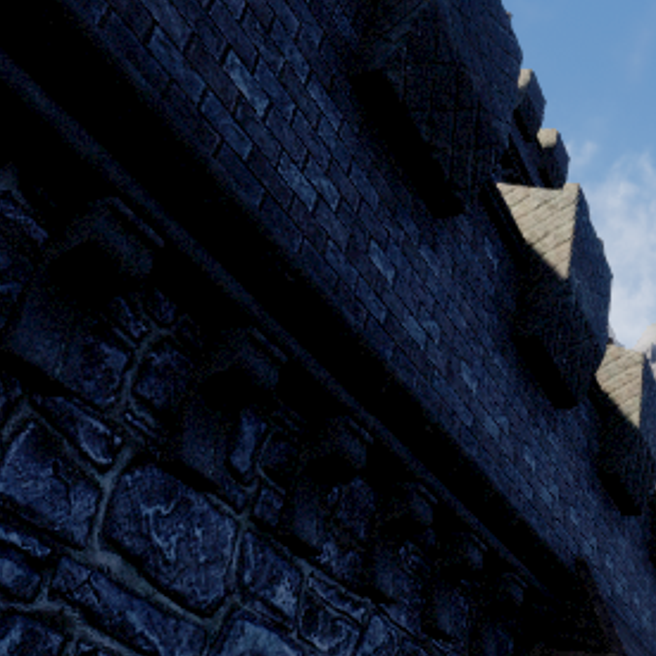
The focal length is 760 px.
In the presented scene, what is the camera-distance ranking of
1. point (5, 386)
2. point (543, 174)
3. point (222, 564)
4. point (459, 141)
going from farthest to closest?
point (543, 174) > point (459, 141) > point (222, 564) > point (5, 386)

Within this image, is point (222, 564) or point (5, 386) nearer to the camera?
point (5, 386)

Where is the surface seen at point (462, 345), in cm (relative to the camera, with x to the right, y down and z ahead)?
(115, 17, 626)

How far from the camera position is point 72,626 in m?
3.49

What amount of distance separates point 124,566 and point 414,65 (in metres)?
3.67

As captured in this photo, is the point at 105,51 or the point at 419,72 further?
the point at 419,72

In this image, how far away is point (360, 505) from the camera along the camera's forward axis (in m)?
5.45

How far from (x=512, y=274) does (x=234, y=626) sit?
4.48m

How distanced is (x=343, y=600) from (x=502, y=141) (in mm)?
3734

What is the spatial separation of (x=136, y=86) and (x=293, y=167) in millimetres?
1173

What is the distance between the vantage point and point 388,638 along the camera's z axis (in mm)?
5507

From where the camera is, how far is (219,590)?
423 cm

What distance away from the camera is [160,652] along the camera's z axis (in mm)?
3845

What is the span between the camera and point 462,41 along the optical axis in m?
5.65

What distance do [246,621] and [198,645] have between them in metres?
0.38

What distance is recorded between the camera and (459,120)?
573cm

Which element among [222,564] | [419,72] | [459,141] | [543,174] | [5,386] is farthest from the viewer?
[543,174]

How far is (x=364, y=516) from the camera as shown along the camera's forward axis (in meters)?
5.47

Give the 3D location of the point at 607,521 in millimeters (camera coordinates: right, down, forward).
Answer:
(3628, 2513, 9195)

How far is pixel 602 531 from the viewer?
8.98 meters

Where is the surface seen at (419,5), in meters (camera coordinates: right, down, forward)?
(0.66, -2.11, 5.34)

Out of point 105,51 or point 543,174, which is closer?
point 105,51

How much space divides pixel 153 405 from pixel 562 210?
17.2 ft
